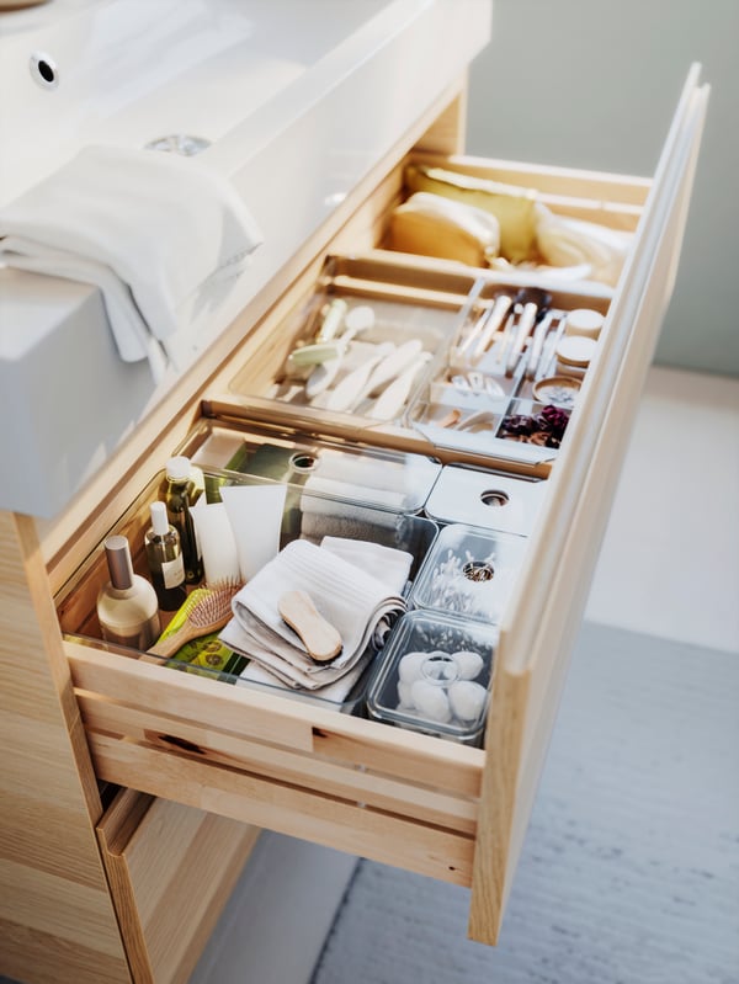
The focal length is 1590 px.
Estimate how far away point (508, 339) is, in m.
1.912
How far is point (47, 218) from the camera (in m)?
1.239
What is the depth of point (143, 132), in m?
1.697
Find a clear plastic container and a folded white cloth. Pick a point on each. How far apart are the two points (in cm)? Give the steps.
Clear plastic container: pixel (435, 676), depth: about 138.7 cm
Folded white cloth: pixel (329, 599), depth: about 145.3 cm
Gap in the image plane: about 11.4 cm
Depth gap = 145.3 - 138.7 = 6.6 cm
Distance = sqrt(gap in the image plane^2 + depth gap^2) = sqrt(11.4^2 + 6.6^2) = 13.2 cm
